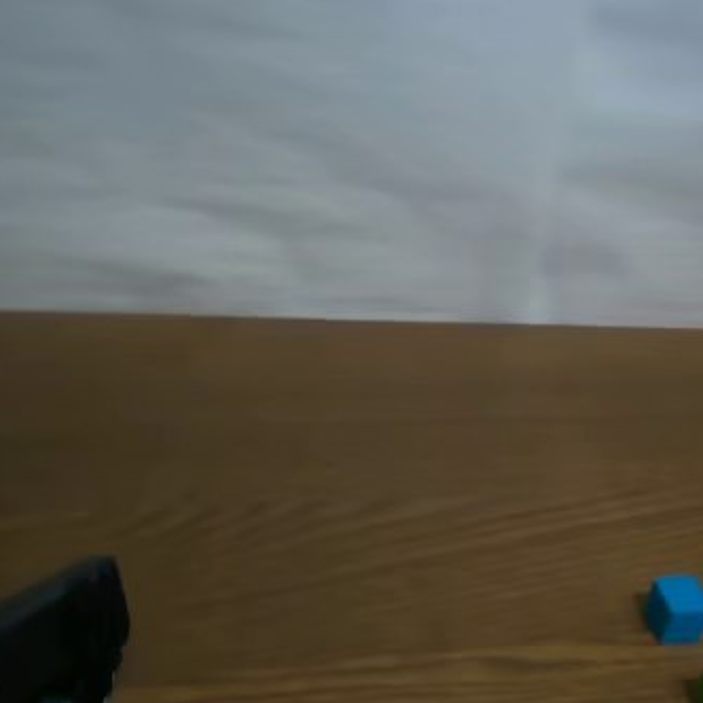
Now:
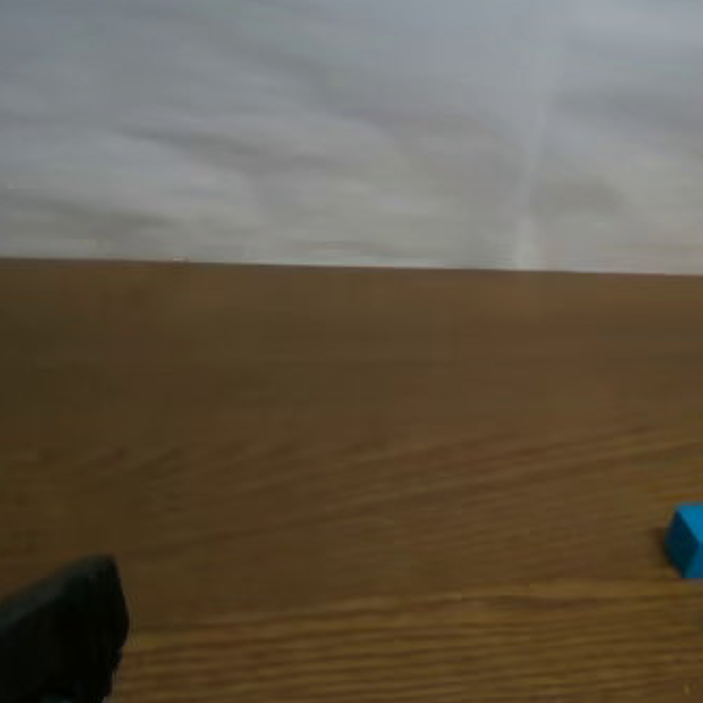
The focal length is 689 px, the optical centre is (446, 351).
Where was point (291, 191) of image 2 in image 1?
[316, 254]
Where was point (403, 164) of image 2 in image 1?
[420, 229]
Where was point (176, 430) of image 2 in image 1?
[210, 491]
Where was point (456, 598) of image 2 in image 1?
[453, 657]
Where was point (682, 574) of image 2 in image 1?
[658, 640]
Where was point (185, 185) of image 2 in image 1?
[220, 248]
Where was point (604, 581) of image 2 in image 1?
[586, 644]
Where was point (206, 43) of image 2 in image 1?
[242, 125]
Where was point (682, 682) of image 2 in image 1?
out of view
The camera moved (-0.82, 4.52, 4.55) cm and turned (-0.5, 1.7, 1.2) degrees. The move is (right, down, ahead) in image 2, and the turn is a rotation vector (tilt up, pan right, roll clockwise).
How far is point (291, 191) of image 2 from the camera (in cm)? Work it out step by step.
In image 1: (316, 254)
Lens distortion: small
With the camera's turn undone = (316, 254) rotated by (0.5, -1.7, -1.2) degrees = (292, 250)
Shift in y = 250 - 191 = 59 px
Pixels from centre = 250 - 351 = -101 px
Depth = (focal length · move down - pixels from centre · move ahead) / shift = (689 · 4.52 - (-101) · 4.55) / 59 = (3114.28 - (-459.55)) / 59 = 3573.83 / 59 = 60.6 cm
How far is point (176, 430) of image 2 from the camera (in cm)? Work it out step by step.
In image 1: (210, 491)
Lens distortion: small
With the camera's turn undone = (210, 491) rotated by (0.5, -1.7, -1.2) degrees = (190, 491)
Shift in y = 491 - 430 = 61 px
Pixels from centre = 491 - 351 = 140 px
Depth = (focal length · move down - pixels from centre · move ahead) / shift = (689 · 4.52 - 140 · 4.55) / 61 = (3114.28 - 637) / 61 = 2477.28 / 61 = 40.6 cm
